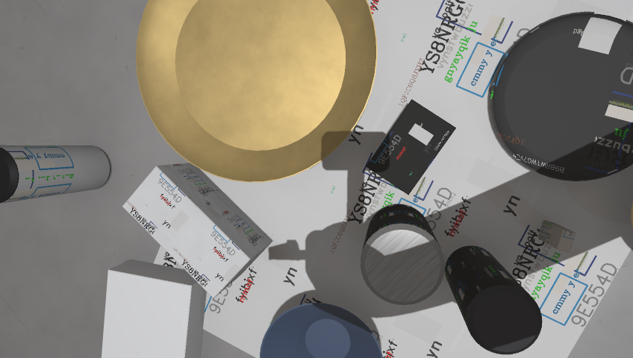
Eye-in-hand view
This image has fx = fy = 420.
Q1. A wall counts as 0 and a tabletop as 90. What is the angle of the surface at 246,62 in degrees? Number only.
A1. 90

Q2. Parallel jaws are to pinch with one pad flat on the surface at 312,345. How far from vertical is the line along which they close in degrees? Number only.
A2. 0

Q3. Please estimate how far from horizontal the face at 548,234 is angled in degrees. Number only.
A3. 90

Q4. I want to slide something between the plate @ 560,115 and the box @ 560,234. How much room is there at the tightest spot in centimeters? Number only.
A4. 4

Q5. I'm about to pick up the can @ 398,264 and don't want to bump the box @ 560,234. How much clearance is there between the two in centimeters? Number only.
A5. 11

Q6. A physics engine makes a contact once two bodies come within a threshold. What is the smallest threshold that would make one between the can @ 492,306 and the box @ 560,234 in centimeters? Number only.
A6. 5

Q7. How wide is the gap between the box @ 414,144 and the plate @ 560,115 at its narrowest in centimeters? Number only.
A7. 4

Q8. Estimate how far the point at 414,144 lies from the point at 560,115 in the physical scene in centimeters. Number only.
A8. 15

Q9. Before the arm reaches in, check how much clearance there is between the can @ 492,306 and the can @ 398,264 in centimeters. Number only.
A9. 2

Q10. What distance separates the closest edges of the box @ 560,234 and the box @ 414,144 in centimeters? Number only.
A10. 13

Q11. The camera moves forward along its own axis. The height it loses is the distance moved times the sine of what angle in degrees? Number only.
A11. 79

